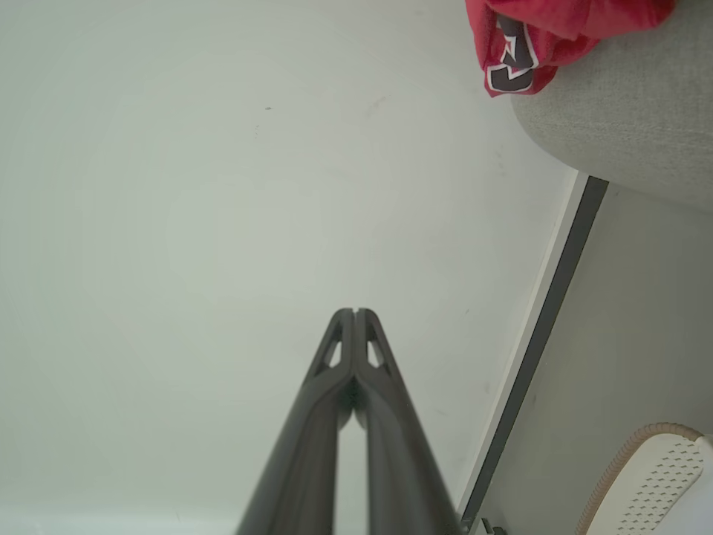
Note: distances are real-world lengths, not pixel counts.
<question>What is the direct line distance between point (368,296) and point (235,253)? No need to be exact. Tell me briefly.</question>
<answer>I get 26 cm.</answer>
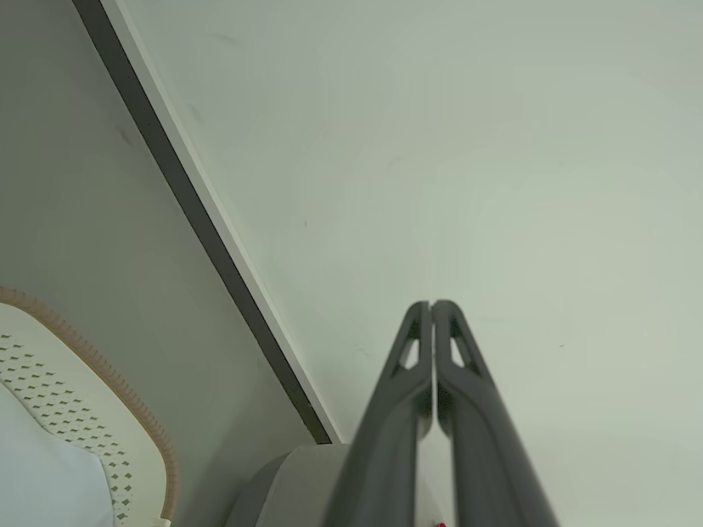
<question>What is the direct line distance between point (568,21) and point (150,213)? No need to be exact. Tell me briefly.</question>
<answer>I get 65 cm.</answer>
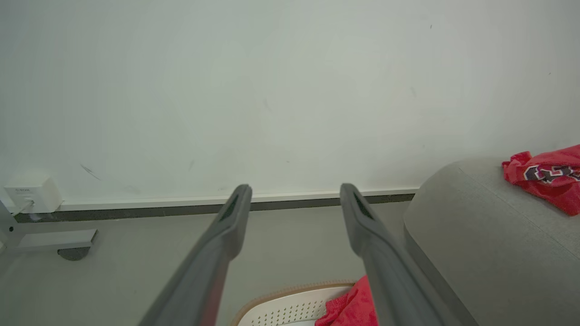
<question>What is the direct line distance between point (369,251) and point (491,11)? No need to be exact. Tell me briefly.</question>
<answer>I get 83 cm.</answer>
